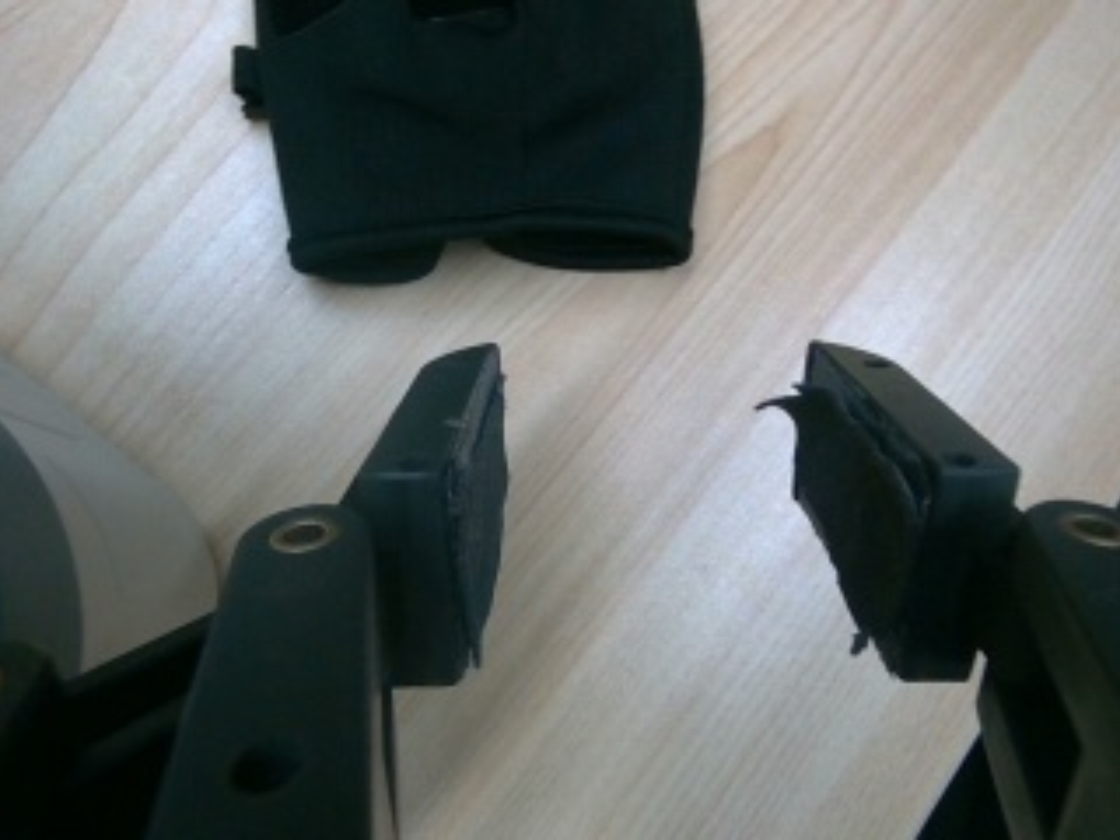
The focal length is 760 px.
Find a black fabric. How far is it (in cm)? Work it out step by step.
Location: (484, 120)
Endpoints: (274, 141), (698, 141)
Size in pixels = 698 - 274 = 424 px
Actual size ~ 8.7 cm
Distance = focal length * actual size / size in pixels = 760 * 8.7 / 424 = 15.6 cm
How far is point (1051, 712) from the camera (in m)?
0.069
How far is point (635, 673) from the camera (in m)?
0.157
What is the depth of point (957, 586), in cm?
8.1
